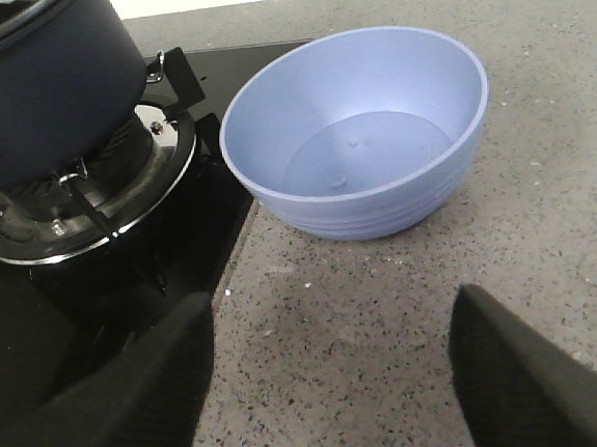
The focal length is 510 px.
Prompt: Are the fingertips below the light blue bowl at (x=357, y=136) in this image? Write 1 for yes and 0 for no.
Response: 1

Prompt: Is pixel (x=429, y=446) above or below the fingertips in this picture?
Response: below

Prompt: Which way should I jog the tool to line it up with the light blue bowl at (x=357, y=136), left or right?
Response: right

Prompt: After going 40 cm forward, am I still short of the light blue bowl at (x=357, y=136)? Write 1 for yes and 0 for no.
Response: 0

